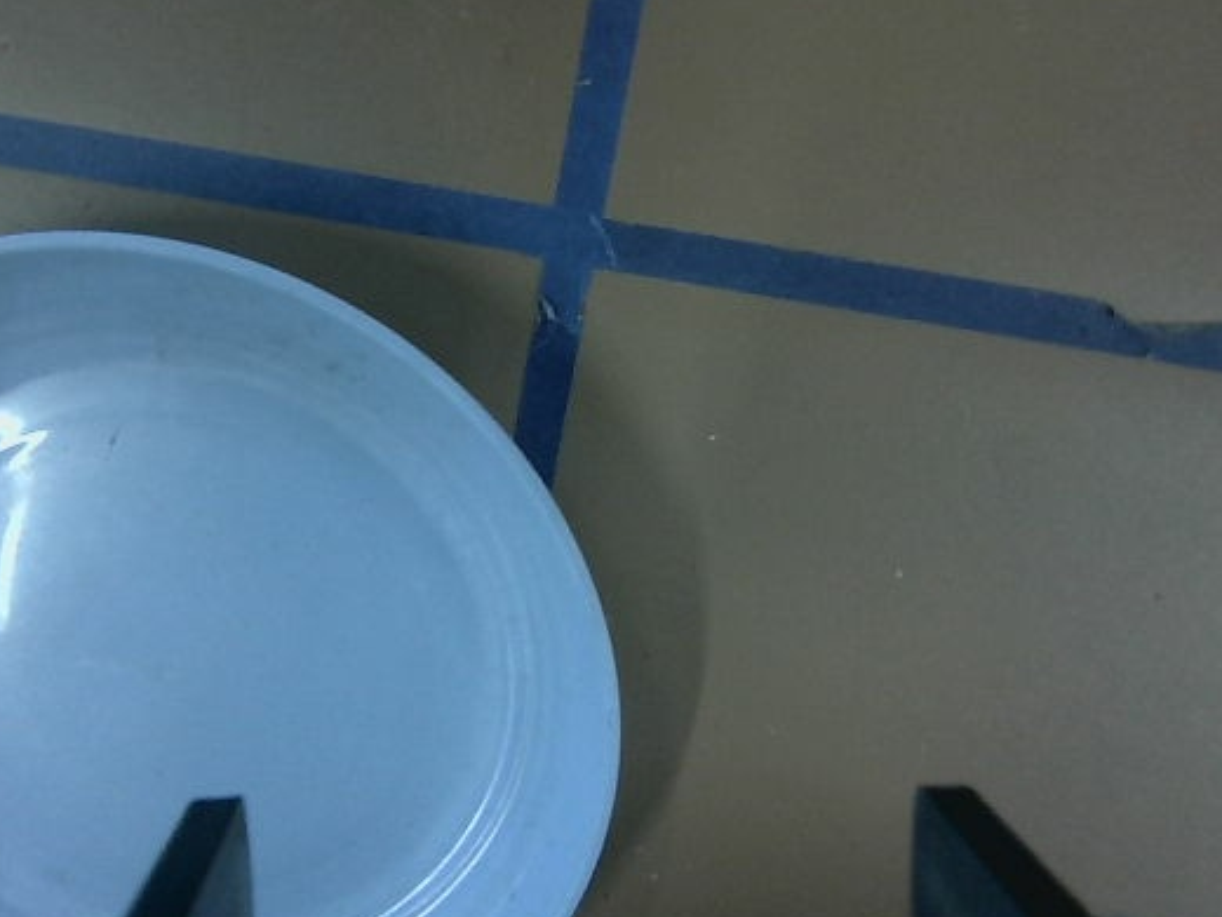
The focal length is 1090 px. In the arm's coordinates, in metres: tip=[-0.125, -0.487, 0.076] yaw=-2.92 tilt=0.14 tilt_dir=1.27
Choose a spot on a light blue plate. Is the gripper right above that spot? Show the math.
Light blue plate: at (121, 530)
Spot straight below the gripper: (576, 659)
Gap right in the image ≈ -0.097 m
Gap up in the image ≈ 0.021 m
Image right, in the arm's axes = (cos(yaw), sin(yaw)) = (cos(-2.92), sin(-2.92)) = (-0.976, -0.220)
Image up, in the arm's axes = (-sin(yaw), cos(yaw)) = (0.220, -0.976)
Move = gap right × image right + gap up × image up = -0.097 × (-0.976, -0.220) + 0.021 × (0.220, -0.976) = (0.099, 0.001) m
Target = tip + move = (-0.125, -0.487) + (0.099, 0.001) = (-0.026, -0.486) m
Distance to move = √(0.099² + 0.001²) = 0.099 m
Lined up (within 0.02 m)? 0.099 ≥ 0.02, so no
